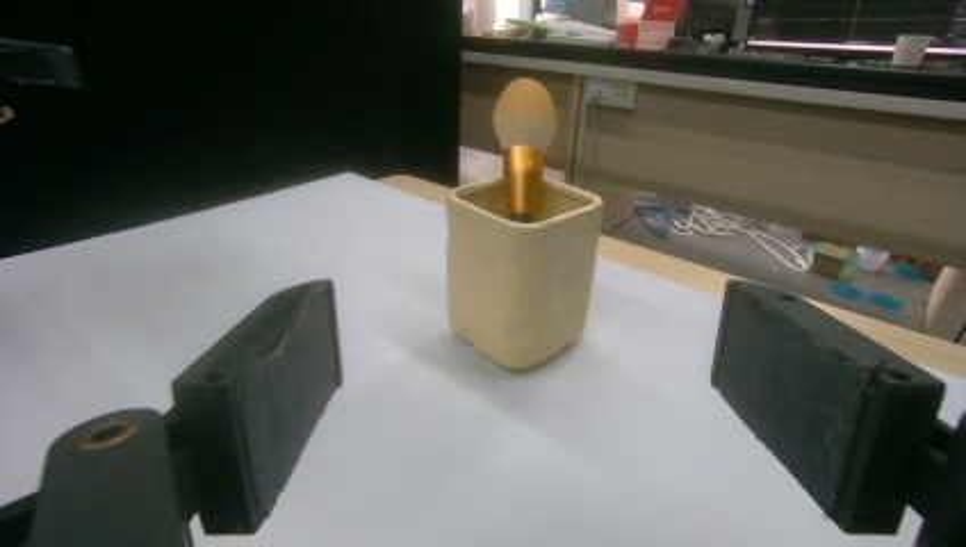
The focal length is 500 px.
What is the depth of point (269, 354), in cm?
7.1
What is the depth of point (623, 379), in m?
0.332
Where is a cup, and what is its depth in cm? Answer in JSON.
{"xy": [518, 265], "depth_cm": 29.1}
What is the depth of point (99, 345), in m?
0.352
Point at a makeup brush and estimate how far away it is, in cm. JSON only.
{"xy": [525, 112], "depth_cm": 33.7}
